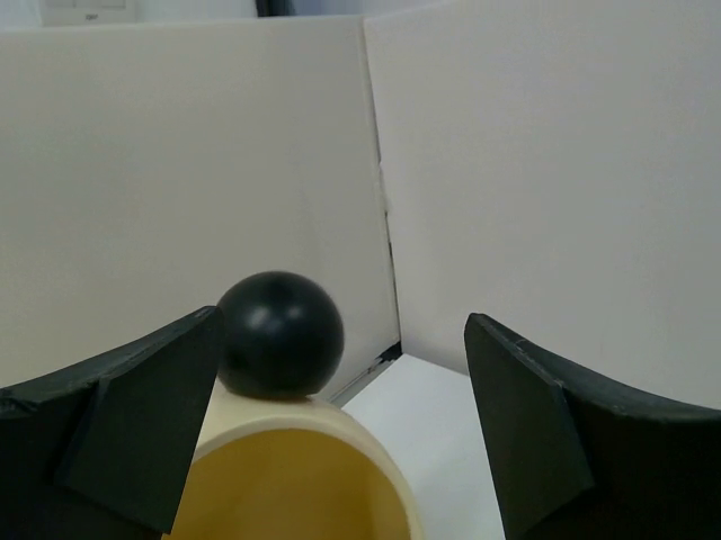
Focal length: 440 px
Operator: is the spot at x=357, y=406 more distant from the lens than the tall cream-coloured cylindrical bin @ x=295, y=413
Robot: yes
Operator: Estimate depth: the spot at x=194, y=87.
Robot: 47.3 cm
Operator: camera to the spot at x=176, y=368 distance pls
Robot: 11.5 cm
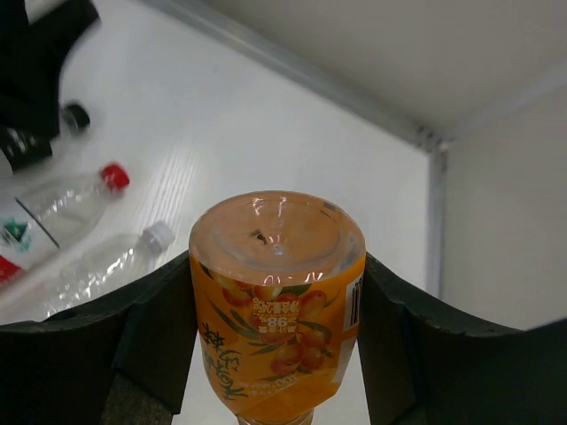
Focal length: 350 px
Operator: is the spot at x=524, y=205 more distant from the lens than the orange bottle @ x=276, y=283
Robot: yes
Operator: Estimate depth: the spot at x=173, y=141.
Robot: 47.7 cm
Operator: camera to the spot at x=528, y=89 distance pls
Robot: 62.5 cm
